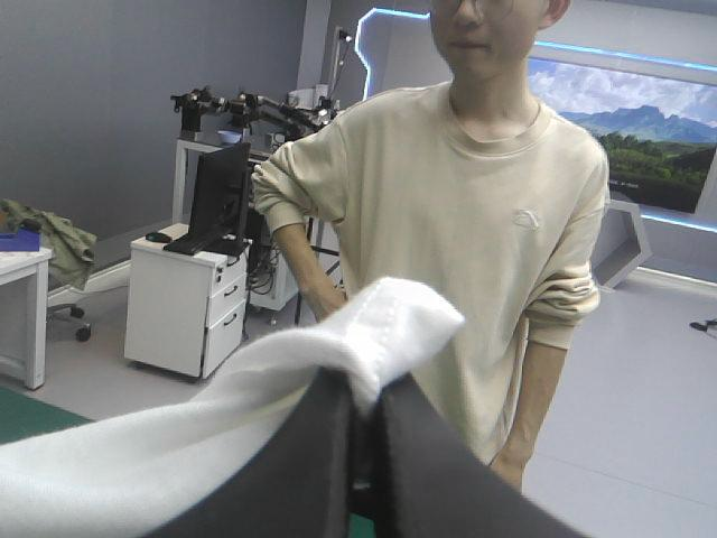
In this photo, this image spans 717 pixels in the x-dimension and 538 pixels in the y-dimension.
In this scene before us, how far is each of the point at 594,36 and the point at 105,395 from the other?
4.274 meters

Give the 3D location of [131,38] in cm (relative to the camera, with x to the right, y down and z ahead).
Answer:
(-133.7, -121.4, 331.5)

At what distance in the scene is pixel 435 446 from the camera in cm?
8.1

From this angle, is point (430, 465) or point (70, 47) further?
point (70, 47)

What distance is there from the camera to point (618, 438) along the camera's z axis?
2.752 m

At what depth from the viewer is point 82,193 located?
3299mm

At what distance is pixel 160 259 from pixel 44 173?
38.44 inches

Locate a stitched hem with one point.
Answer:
(393,318)

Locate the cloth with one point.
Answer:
[134, 460]

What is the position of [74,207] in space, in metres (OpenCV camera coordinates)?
(-1.656, -0.207, 3.274)

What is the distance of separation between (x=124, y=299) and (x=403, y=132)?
298.7cm

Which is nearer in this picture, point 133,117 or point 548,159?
point 548,159

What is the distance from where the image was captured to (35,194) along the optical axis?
117.97 inches

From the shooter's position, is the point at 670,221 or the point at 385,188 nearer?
the point at 385,188

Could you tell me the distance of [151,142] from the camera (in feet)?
12.178

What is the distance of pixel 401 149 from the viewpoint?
92.1 cm

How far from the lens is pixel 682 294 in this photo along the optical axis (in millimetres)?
5021

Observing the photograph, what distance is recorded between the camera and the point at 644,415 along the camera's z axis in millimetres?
3005

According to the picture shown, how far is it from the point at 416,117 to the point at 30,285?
7.029ft
